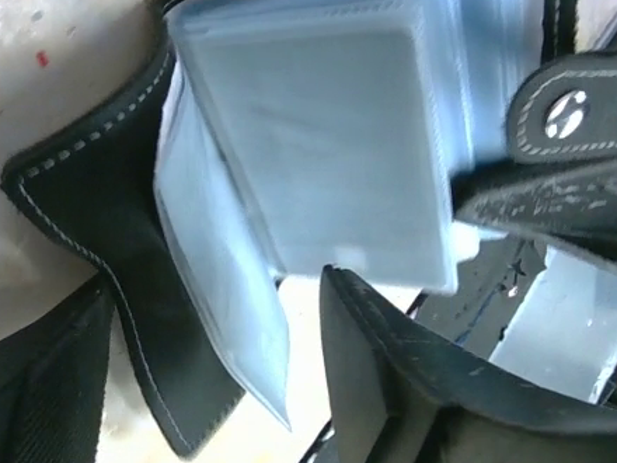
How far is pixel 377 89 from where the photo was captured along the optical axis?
0.128 m

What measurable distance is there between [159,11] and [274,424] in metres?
0.162

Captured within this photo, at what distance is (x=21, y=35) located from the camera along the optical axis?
0.366 feet

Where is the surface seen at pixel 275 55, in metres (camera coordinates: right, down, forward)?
(-0.007, -0.037, 0.126)

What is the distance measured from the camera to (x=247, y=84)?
0.133 metres

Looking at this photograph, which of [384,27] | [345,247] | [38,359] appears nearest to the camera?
[38,359]

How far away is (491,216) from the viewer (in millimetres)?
166

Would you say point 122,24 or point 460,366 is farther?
point 122,24

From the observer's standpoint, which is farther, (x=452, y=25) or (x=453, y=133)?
(x=453, y=133)

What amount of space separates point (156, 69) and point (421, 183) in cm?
6.6

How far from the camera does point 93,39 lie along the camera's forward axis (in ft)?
0.409

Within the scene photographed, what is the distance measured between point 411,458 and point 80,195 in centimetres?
8.1

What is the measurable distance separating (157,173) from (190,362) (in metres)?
0.057

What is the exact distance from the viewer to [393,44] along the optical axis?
0.119m

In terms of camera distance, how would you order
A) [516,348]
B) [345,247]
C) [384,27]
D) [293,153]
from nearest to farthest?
1. [384,27]
2. [293,153]
3. [345,247]
4. [516,348]

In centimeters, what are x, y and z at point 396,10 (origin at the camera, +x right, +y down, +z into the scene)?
(1.6, -4.1, 11.4)

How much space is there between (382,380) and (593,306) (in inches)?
23.78

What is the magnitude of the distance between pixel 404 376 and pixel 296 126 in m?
0.067

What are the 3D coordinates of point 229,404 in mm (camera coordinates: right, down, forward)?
(-24, 51, 181)

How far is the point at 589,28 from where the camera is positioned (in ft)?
1.320

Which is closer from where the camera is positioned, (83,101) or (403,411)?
(403,411)

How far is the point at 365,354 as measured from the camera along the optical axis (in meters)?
0.110

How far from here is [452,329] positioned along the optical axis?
13.57 inches
